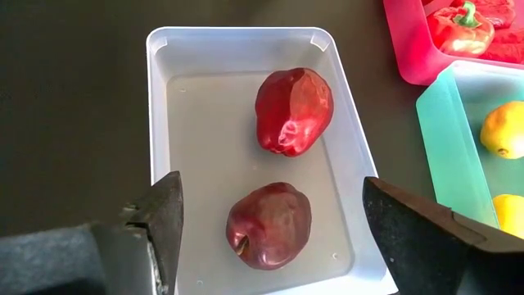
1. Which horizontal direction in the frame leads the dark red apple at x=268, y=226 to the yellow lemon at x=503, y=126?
Right.
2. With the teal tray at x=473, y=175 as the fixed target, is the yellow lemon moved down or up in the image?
Down.
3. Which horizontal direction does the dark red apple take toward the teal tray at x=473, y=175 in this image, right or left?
Right.
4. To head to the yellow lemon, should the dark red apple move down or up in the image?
Up.
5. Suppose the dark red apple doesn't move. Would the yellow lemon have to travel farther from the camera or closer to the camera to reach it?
Closer.
